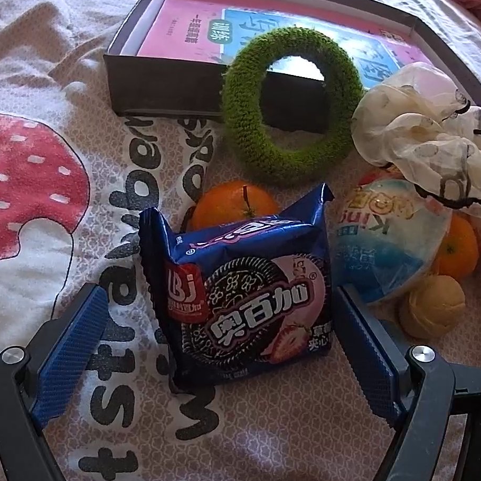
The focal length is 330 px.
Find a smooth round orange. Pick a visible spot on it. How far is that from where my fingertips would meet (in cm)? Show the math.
Where the fingertips would meet: pixel (220, 284), depth ≈ 13.1 cm
Smooth round orange: pixel (236, 200), depth ≈ 12.7 cm
Ahead = object depth − fingertip depth = 12.7 − 13.1 = -0.4 cm
Right of the fingertips ≈ 0.6 cm
Down from the fingertips ≈ -3.4 cm
Straight-line distance = √(ahead² + right² + down²) = √((-0.4)² + 0.6² + (-3.4)²) = 3.5 cm
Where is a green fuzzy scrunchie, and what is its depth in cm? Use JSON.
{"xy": [280, 167], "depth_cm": 14.4}
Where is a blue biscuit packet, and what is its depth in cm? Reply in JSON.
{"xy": [239, 295], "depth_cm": 9.7}
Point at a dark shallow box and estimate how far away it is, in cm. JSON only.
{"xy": [151, 86], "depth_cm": 16.8}
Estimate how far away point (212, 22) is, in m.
0.255
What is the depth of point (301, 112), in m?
0.176
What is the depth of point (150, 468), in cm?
8.7
